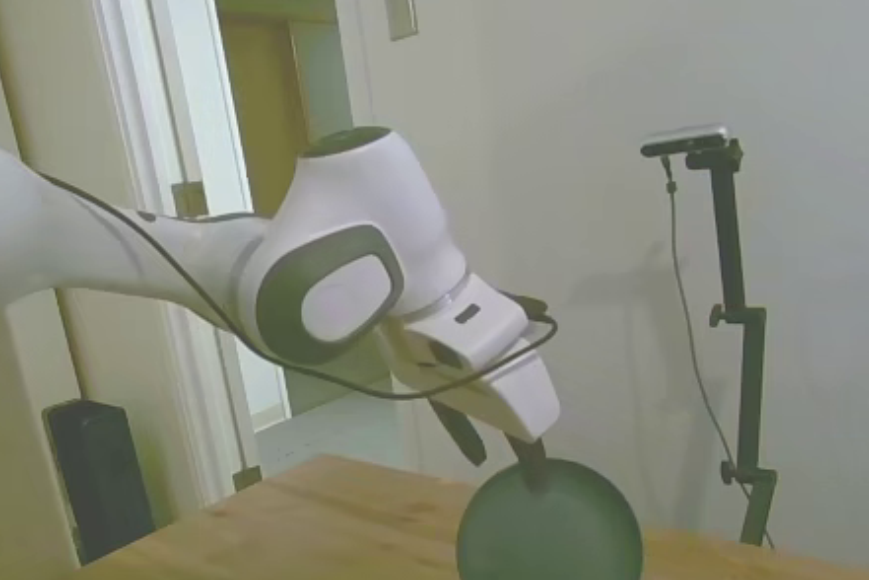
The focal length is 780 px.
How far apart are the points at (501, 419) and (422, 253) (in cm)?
14.7
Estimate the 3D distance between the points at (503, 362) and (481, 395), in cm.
4.8
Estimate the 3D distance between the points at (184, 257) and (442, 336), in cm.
20.3
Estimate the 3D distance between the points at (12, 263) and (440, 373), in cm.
33.8
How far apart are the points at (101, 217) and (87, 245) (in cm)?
2.2
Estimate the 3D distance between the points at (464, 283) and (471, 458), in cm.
22.2
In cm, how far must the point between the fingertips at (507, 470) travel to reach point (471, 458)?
4.1
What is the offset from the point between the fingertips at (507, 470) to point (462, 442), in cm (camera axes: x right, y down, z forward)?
-4.2, -2.5, 1.3
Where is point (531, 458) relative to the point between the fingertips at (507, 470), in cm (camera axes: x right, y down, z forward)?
1.4, -1.9, -6.7
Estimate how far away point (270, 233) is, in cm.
53.6
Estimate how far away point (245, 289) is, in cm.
52.2
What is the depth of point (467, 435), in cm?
74.5
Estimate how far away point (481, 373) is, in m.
0.574
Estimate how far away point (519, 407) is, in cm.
58.1
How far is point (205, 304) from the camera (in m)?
0.595
